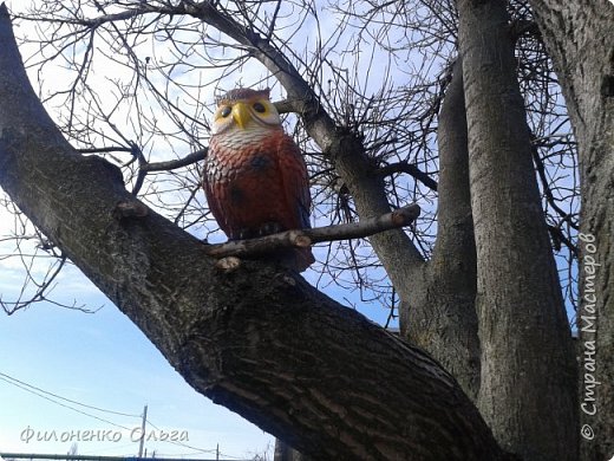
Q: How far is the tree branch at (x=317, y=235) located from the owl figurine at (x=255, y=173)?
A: That's roughly 0.29 m.
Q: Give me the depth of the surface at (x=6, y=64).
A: The depth is 2.33 m.
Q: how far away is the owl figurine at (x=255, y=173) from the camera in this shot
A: 2.11 m, roughly.
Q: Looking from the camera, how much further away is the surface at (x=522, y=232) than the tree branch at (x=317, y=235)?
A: 0.57 m.
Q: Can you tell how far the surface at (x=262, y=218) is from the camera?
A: Around 2.12 m.
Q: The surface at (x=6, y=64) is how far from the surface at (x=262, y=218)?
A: About 0.81 m, straight-line.
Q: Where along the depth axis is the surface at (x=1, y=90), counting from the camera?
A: 2.27 m from the camera.
